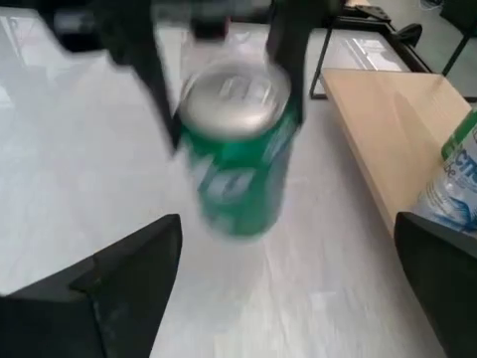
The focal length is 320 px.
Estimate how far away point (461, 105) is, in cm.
43.1
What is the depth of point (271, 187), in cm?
18.1
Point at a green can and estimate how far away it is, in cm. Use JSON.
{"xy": [238, 124], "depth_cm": 15.2}
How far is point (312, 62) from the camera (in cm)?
54.7
